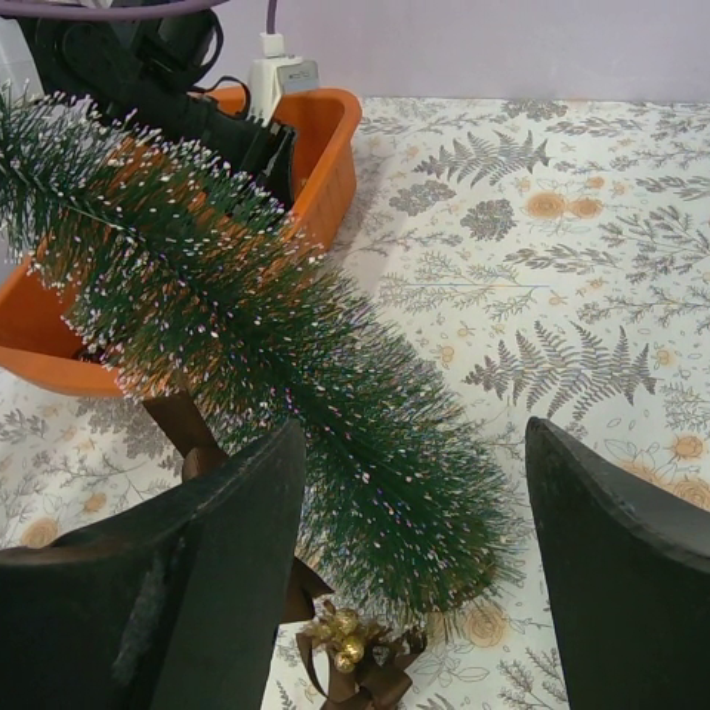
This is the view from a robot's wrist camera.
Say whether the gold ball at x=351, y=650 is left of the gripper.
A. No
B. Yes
B
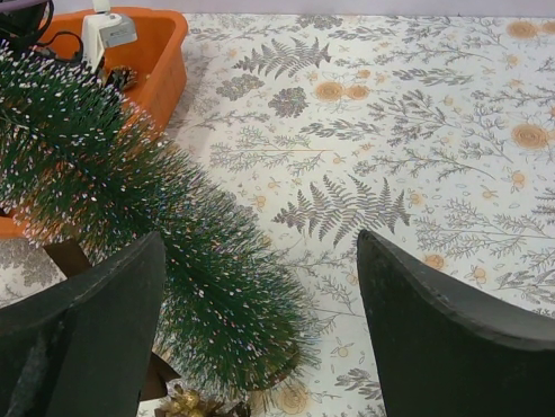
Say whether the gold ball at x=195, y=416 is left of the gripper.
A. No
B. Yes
B
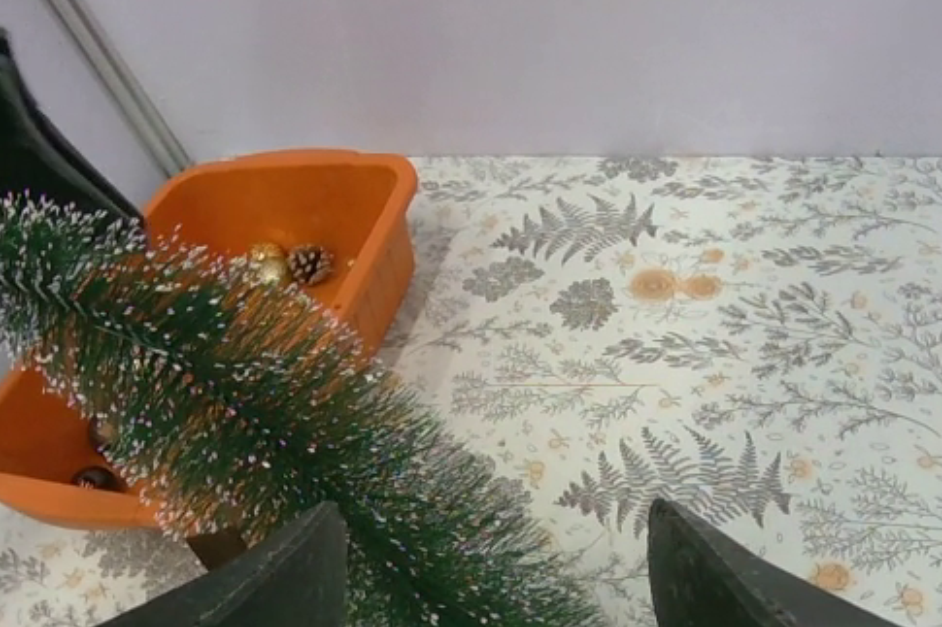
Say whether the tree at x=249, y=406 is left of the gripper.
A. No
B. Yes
B
